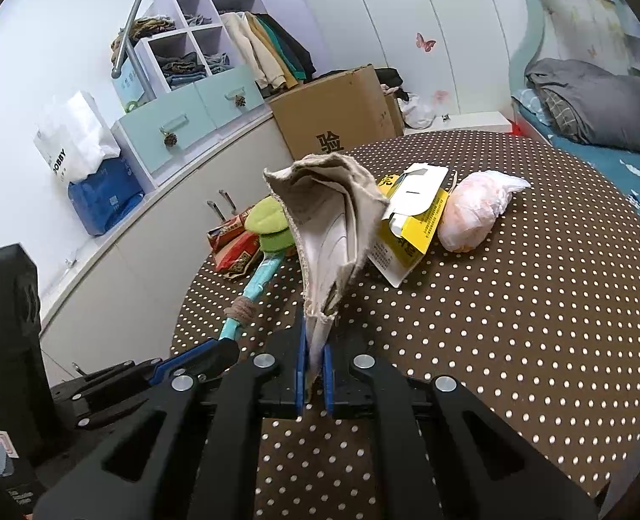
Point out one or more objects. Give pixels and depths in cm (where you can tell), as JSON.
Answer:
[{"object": "grey paper bag", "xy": [330, 220], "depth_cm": 9.6}, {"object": "bed", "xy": [590, 101]}]

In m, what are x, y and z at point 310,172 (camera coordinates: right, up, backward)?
(-0.004, 0.033, -0.095)

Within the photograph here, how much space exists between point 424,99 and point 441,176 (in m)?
1.611

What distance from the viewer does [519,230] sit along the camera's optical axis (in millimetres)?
191

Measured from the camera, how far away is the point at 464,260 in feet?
0.646

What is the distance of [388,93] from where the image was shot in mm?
1182

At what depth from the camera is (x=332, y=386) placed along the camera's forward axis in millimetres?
72

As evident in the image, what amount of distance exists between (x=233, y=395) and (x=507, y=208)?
0.278 meters

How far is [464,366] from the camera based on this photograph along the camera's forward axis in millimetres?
137

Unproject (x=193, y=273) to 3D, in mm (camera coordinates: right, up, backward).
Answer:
(-416, -47, -802)

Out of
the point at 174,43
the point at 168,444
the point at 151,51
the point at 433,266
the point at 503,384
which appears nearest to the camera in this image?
the point at 168,444

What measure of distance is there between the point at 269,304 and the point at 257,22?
151.2 cm

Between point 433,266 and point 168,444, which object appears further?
point 433,266

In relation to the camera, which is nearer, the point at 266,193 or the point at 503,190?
the point at 503,190

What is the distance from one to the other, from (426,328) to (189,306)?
0.860ft

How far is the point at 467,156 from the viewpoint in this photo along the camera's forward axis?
31.5 cm

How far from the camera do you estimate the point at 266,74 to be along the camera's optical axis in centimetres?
107.2

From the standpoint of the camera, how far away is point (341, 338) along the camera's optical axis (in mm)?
93
